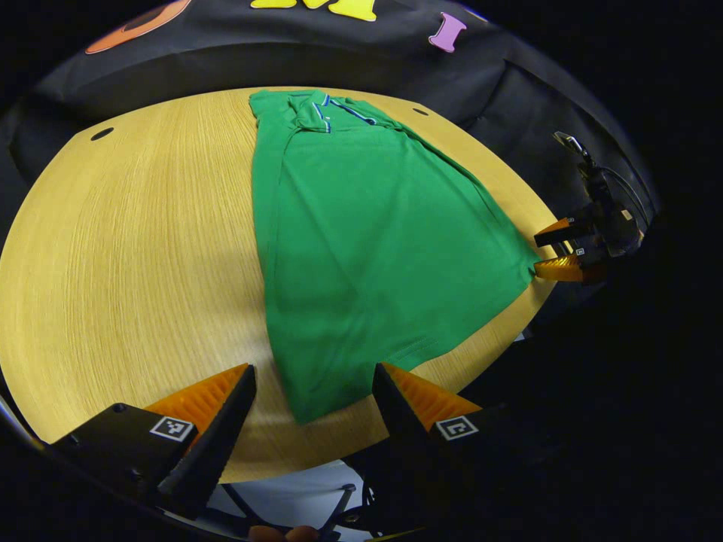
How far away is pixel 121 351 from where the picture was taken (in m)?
0.104

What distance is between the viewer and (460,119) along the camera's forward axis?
2.429 feet

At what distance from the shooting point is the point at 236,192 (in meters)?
0.212

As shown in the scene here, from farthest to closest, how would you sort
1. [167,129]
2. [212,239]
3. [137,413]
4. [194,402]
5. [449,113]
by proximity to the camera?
[449,113], [167,129], [212,239], [194,402], [137,413]

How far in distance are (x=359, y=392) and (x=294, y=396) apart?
0.158 feet

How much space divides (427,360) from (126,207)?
0.353 meters

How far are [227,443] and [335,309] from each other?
13.0 centimetres

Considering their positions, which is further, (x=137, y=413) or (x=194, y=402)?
(x=194, y=402)

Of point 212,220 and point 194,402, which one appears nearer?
point 194,402

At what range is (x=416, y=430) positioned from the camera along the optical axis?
77mm

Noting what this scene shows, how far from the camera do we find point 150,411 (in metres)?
0.050

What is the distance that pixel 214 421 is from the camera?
0.065 meters

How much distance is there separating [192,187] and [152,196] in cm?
4.9

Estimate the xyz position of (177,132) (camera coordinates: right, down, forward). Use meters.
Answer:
(-0.275, -0.261, 0.235)

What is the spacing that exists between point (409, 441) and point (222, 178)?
301mm

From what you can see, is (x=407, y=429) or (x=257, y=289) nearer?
(x=407, y=429)

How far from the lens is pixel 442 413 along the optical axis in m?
0.085

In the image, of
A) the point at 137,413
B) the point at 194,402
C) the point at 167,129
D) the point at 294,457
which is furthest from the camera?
the point at 167,129

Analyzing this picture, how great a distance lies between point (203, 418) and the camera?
0.065 meters

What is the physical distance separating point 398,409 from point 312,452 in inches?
3.66

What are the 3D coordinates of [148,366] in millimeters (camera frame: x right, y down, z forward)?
(-150, 81, 110)

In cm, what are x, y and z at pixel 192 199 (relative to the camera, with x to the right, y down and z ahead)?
(-16.7, -8.5, 19.0)

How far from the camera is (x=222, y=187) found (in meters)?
0.209
